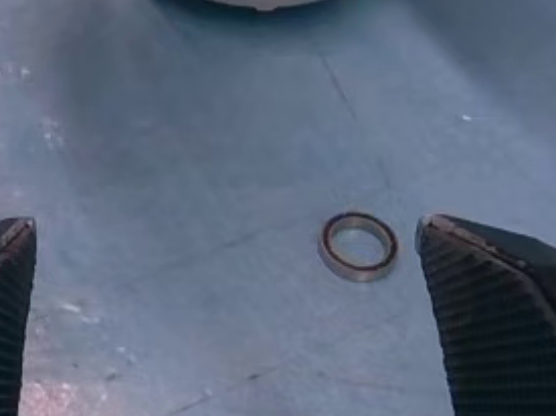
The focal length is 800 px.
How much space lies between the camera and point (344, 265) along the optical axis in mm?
210

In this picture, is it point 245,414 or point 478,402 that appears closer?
point 478,402

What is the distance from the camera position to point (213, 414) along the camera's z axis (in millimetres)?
181

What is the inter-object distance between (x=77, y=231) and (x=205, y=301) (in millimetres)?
39

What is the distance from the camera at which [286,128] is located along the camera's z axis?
0.243m

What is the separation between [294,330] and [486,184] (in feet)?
0.247

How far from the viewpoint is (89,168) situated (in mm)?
222

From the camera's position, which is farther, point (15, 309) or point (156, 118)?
point (156, 118)

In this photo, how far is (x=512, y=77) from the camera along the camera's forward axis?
0.882ft

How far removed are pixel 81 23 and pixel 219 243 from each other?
0.336 feet

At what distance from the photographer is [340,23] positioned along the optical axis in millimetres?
280

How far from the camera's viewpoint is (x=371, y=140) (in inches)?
9.58

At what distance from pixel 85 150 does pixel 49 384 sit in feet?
0.242

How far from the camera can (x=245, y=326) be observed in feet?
0.646

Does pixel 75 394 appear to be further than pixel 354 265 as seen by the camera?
No

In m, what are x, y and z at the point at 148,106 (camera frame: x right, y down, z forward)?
(-0.039, -0.031, 0.241)

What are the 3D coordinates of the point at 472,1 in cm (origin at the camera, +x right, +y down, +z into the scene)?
(6.8, -7.3, 29.4)

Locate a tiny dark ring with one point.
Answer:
[360,247]
